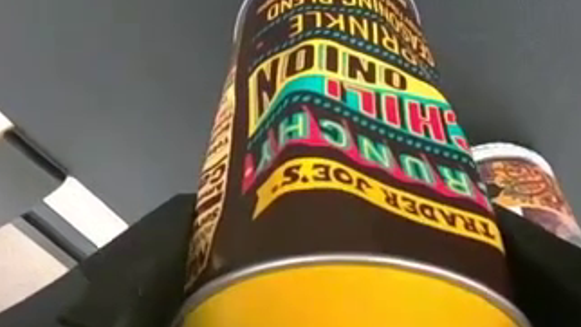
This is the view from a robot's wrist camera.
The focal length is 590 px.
- Suppose this photo were printed on window glass so it reads correctly from indoors. Seen from indoors, is the yellow-lidded jar seen at <349, 252> to the right or left of the small jar seen at <524, 194>?
= left
- If the lens is focused on the yellow-lidded jar seen at <349, 252>, should I tell the photographer to turn the focus farther or nearer to sharpen the small jar seen at <524, 194>?
= farther
- From the camera's view, does the small jar seen at <524, 194> add to the count of things on the gripper's right side?
= yes
